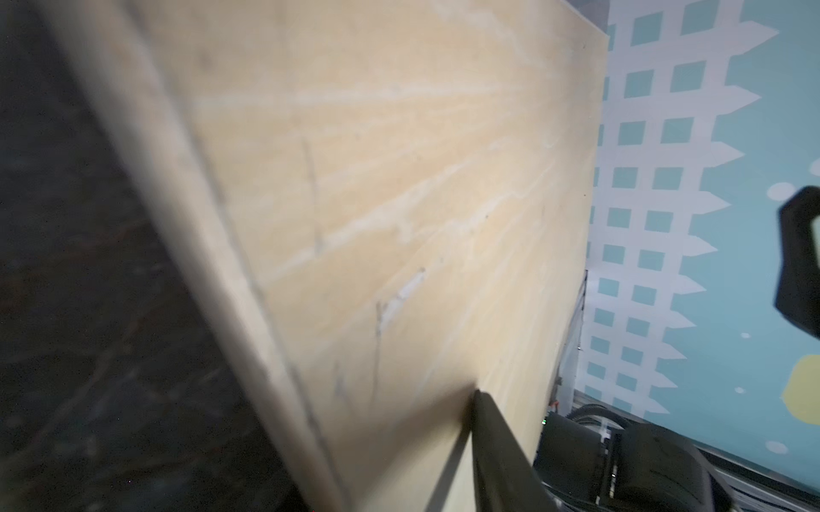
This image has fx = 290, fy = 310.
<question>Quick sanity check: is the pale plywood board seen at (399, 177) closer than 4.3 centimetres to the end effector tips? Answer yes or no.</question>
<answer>No.</answer>
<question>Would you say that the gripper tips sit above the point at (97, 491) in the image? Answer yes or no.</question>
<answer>Yes.</answer>
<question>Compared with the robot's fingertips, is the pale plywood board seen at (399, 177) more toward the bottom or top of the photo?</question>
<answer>Top.</answer>
